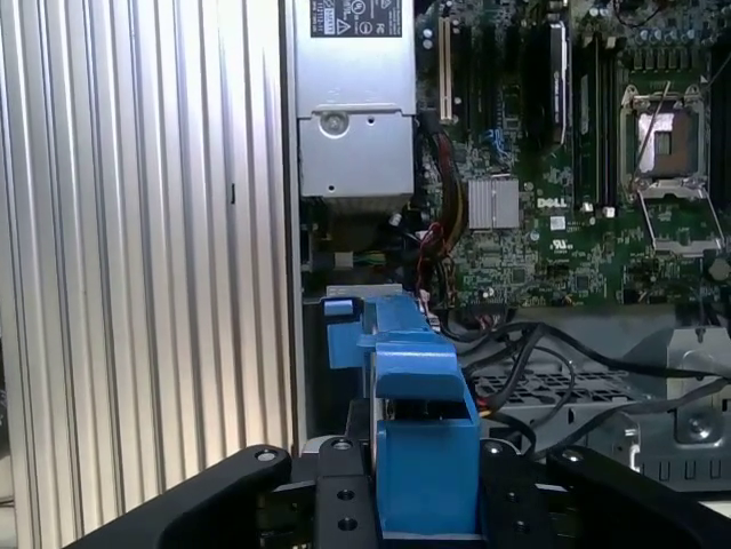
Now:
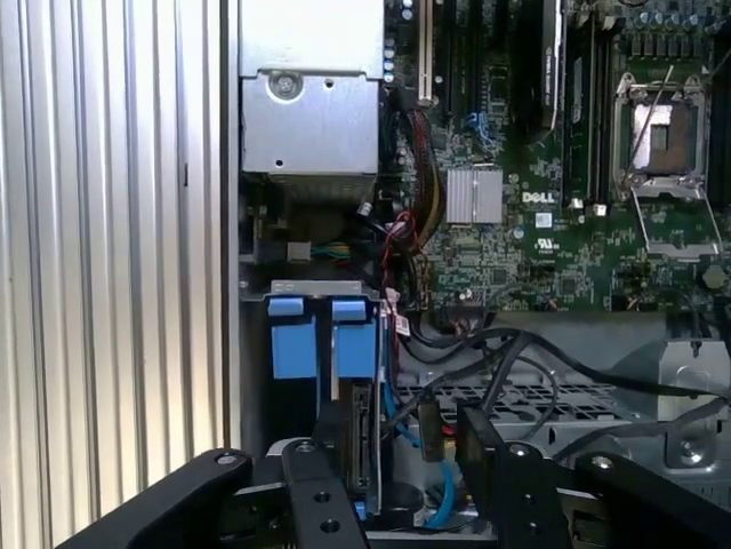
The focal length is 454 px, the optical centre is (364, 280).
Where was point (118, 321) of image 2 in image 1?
[178, 326]
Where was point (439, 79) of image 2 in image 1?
[458, 100]
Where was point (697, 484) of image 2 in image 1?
[706, 457]
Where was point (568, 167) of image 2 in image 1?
[578, 174]
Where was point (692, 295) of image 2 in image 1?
[699, 287]
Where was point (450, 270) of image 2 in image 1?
[474, 271]
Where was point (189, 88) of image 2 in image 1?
[234, 117]
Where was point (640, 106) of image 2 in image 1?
[643, 116]
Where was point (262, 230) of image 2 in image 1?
[313, 243]
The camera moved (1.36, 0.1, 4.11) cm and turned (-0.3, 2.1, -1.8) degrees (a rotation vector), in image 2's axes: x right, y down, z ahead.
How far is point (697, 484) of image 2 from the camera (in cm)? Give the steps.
Match in image 1: (706, 457)
Lens distortion: small
Without the rotation = (706, 457) rotated by (0.3, -2.1, 1.8) degrees = (674, 460)
Parallax in y = 460 - 484 = -24 px
Pixels from centre = 460 - 280 = 180 px
Depth = (focal length · move down - pixels from centre · move ahead) / parallax = (454 · 0.1 - 180 · 4.11) / (-24) = (45.4 - 739.8) / (-24) = -694.4 / (-24) = 28.9 cm
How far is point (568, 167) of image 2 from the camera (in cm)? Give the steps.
Match in image 1: (578, 174)
Lens distortion: small
Without the rotation = (578, 174) rotated by (0.3, -2.1, 1.8) degrees = (561, 180)
Parallax in y = 180 - 167 = 13 px
Pixels from centre = 180 - 280 = -100 px
Depth = (focal length · move down - pixels from centre · move ahead) / parallax = (454 · 0.1 - (-100) · 4.11) / 13 = (45.4 - (-411)) / 13 = 456.4 / 13 = 35.1 cm
